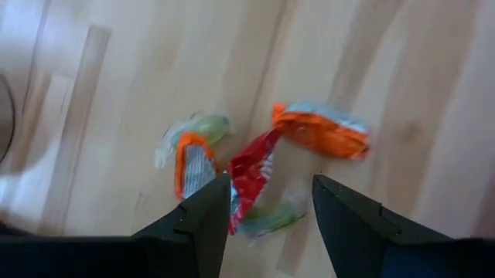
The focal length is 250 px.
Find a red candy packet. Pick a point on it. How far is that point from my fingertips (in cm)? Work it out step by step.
Where the fingertips would meet: pixel (272, 185), depth ≈ 11.0 cm
Red candy packet: pixel (250, 166), depth ≈ 17.2 cm
Ahead = object depth − fingertip depth = 17.2 − 11.0 = 6.2 cm
Right of the fingertips ≈ -1.0 cm
Down from the fingertips ≈ -0.2 cm
Straight-line distance = √(ahead² + right² + down²) = √(6.2² + (-1.0)² + (-0.2)²) = 6.3 cm
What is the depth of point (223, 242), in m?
0.093
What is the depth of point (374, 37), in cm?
19.2
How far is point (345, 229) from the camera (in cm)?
7.7
